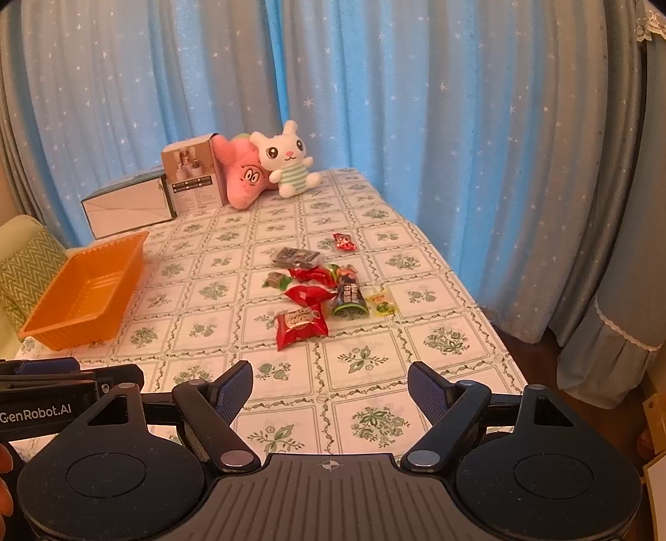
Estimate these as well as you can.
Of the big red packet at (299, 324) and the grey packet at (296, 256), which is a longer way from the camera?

That would be the grey packet.

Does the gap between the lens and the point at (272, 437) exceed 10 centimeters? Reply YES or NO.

YES

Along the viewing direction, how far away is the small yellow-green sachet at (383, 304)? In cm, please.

40.6 centimeters.

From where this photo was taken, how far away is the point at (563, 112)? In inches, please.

Depth: 29.3 inches.

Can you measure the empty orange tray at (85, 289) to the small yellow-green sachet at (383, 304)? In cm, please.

~60.2 centimeters

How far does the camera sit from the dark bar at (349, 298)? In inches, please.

Roughly 16.3 inches from the viewpoint.

